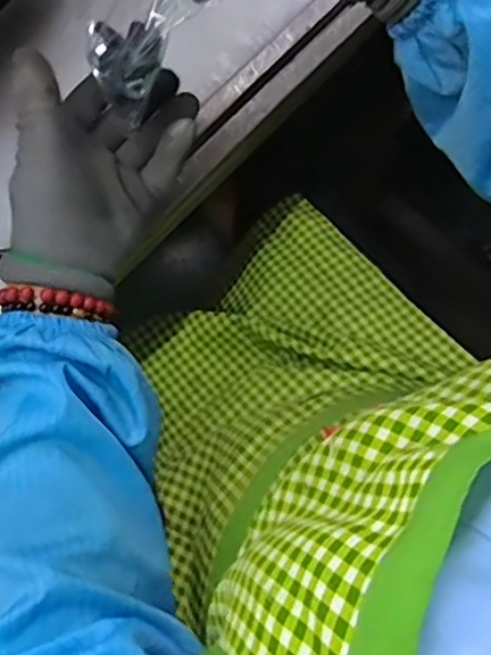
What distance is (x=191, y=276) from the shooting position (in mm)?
1243

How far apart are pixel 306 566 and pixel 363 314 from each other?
1.317ft

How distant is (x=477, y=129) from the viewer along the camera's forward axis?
13.99 inches

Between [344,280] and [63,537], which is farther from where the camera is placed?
[344,280]

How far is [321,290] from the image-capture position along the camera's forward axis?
24.85 inches

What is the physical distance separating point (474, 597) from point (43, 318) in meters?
0.239

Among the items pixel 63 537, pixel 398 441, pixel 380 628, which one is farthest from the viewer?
pixel 63 537

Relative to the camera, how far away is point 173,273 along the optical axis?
1227mm

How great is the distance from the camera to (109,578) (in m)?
0.318

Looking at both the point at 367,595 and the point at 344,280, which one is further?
the point at 344,280

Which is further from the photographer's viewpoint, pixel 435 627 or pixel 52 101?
pixel 52 101

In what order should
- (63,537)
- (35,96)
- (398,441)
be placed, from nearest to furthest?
(398,441), (63,537), (35,96)

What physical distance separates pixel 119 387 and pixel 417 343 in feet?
1.100

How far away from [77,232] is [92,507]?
0.481 ft

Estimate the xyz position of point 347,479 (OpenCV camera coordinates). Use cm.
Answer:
(4.0, 6.1, 27.5)

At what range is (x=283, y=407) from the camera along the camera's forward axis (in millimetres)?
501

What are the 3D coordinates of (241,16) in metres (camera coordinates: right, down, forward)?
(-0.003, -0.237, 0.485)

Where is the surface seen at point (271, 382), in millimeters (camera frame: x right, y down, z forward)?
(21, 48, 589)

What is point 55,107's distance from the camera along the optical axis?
347mm

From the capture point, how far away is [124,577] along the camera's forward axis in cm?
32.7

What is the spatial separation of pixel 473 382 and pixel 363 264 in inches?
13.01

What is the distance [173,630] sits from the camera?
32.2 centimetres

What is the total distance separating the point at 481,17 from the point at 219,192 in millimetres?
856
